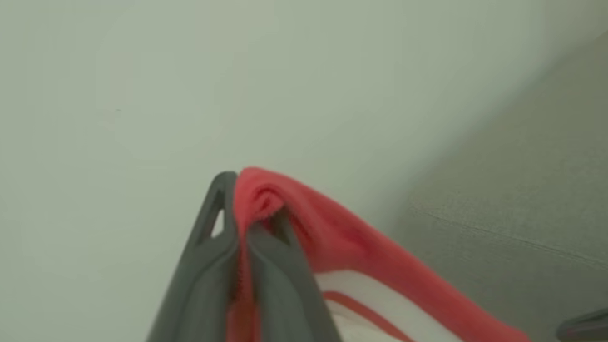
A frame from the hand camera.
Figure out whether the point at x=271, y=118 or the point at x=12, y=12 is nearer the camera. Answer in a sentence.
In the comparison between the point at x=12, y=12 and the point at x=271, y=118, the closer to the camera is the point at x=12, y=12.

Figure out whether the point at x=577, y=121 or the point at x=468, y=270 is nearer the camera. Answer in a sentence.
In the comparison between the point at x=468, y=270 and the point at x=577, y=121, the closer to the camera is the point at x=468, y=270.

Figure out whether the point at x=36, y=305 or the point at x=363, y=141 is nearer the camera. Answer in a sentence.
In the comparison between the point at x=363, y=141 and the point at x=36, y=305, the closer to the camera is the point at x=36, y=305.

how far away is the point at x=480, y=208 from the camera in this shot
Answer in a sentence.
Along the camera's viewing axis, the point at x=480, y=208 is 56.3 centimeters out.

